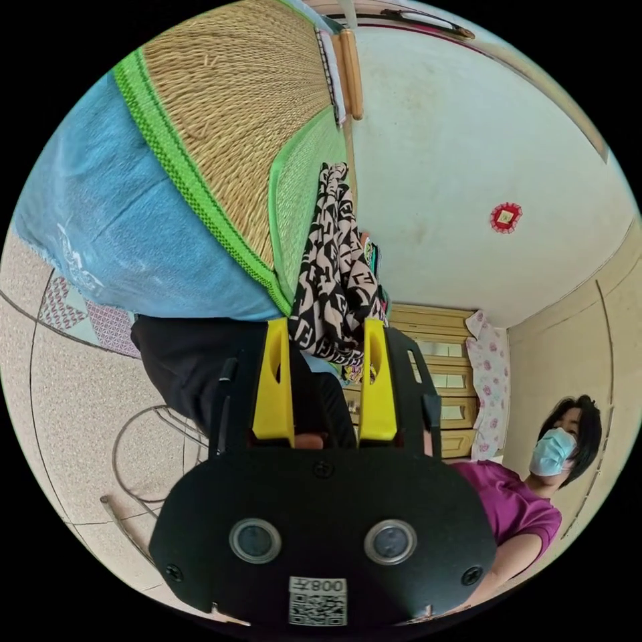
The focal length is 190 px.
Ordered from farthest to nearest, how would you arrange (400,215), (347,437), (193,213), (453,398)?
(453,398) > (400,215) > (347,437) > (193,213)

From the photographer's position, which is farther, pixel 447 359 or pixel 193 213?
pixel 447 359

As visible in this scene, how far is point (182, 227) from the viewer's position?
91 millimetres

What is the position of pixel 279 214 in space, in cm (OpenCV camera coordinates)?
(-4.8, -12.0, 17.6)

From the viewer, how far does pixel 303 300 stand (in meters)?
0.23

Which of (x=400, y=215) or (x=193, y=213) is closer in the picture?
(x=193, y=213)

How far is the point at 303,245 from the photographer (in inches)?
10.66

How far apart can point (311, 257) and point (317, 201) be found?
0.14 m

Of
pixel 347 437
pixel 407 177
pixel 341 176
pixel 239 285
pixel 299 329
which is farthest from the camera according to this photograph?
pixel 407 177

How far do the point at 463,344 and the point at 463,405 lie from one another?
84.4cm

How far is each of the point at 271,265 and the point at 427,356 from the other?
2545 mm

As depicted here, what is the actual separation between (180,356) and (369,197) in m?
1.52

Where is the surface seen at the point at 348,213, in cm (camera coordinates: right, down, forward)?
(4.8, -22.0, 32.5)

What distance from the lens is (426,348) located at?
2.31 m

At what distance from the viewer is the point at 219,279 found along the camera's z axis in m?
0.14

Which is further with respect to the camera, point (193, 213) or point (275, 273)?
point (275, 273)

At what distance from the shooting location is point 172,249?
0.10m

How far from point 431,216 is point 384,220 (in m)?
0.39

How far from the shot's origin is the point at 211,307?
170 millimetres

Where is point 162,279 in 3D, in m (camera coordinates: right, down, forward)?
(-0.132, -0.039, 0.117)

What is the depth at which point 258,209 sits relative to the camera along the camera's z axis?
14.6 centimetres

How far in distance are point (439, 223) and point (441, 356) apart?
1.72 meters

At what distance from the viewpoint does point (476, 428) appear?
1741mm
